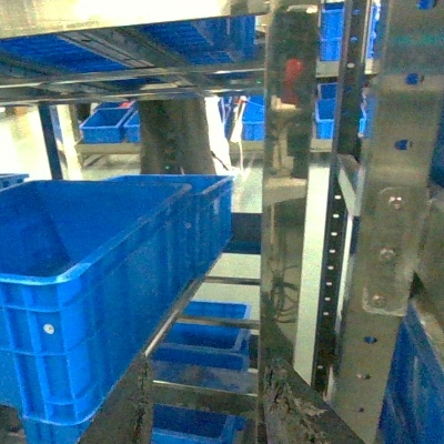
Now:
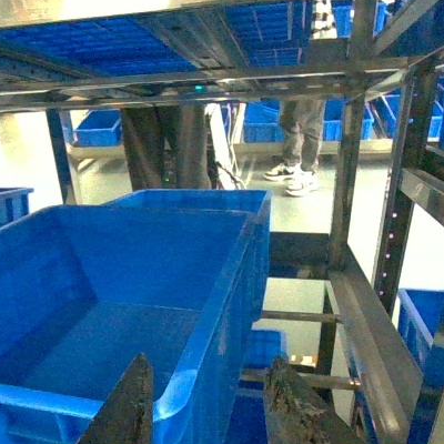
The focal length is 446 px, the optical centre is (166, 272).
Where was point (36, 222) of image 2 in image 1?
[17, 192]
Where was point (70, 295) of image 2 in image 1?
[47, 255]
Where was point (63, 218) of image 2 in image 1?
[40, 190]
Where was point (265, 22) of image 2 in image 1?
[190, 32]
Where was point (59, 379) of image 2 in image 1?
hidden
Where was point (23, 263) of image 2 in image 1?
[6, 224]
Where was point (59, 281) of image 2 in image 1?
[37, 242]
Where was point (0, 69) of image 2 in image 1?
out of view
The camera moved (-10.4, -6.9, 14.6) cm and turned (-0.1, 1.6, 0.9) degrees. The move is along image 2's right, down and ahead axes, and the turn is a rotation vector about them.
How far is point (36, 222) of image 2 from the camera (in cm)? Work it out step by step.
Same point in image 1: (17, 192)
Lens distortion: small
With the camera's turn undone = (17, 192) rotated by (0.1, -1.6, -0.9) degrees = (2, 193)
Parallax in x = 2 - 36 = -34 px
Pixels from centre = 2 - 166 = -164 px
Depth = (focal length * move right - pixels from centre * move ahead) / parallax = (446 * (-10.4) - (-164) * 14.6) / (-34) = (-4638.4 - (-2394.4)) / (-34) = -2244 / (-34) = 66.0 cm
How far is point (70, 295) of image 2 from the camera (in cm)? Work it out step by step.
Same point in image 1: (47, 255)
Lens distortion: small
With the camera's turn undone = (47, 255) rotated by (0.1, -1.6, -0.9) degrees = (33, 256)
Parallax in y = 256 - 295 = -39 px
Pixels from centre = 256 - 272 = -16 px
Depth = (focal length * move down - pixels from centre * move ahead) / parallax = (446 * (-6.9) - (-16) * 14.6) / (-39) = (-3077.4 - (-233.6)) / (-39) = -2843.8 / (-39) = 72.9 cm
